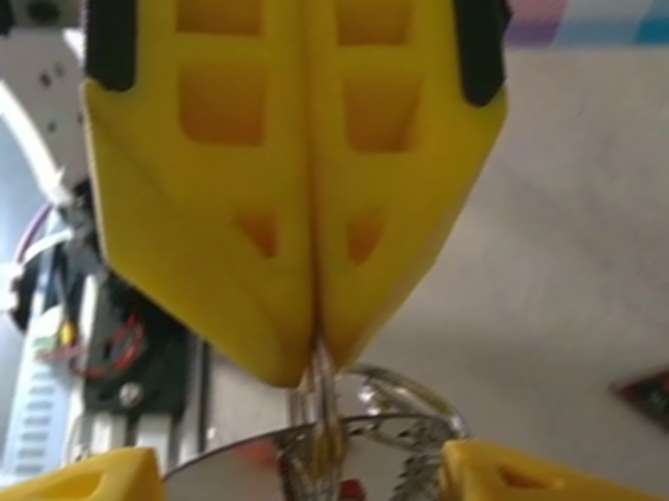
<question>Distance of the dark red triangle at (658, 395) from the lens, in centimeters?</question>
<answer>approx. 54.8 cm</answer>
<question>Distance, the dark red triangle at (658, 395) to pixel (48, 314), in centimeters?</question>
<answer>approx. 44.0 cm</answer>
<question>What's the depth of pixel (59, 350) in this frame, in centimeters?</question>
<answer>approx. 54.2 cm</answer>
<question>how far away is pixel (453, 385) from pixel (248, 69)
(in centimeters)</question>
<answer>approx. 48.6 cm</answer>
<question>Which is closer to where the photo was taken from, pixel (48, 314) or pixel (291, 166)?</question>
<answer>pixel (291, 166)</answer>
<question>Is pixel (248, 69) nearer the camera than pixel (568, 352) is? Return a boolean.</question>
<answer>true</answer>
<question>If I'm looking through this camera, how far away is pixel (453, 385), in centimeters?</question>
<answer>approx. 55.1 cm</answer>
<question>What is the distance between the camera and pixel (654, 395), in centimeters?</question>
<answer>approx. 54.8 cm</answer>
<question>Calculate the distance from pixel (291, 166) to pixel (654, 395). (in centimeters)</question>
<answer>approx. 52.4 cm</answer>
